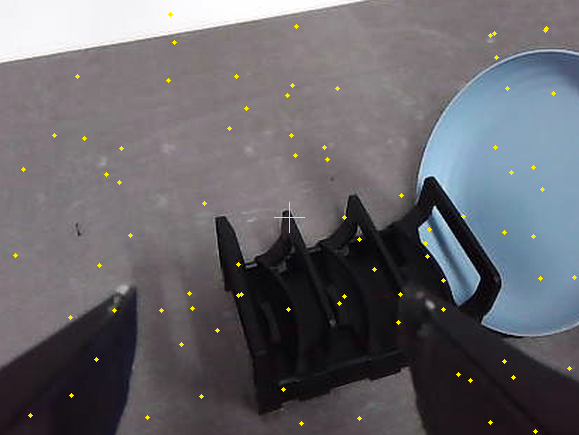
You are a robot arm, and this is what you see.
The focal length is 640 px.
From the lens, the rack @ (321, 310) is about 43.6 cm away.
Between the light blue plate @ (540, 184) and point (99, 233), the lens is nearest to the light blue plate @ (540, 184).
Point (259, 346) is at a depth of 40.9 cm.
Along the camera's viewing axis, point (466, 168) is 52.8 cm out.
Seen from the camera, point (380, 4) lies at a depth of 83.5 cm.
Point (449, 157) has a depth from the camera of 53.1 cm.
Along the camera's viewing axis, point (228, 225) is 47.9 cm out.
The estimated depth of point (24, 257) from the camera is 55.4 cm.
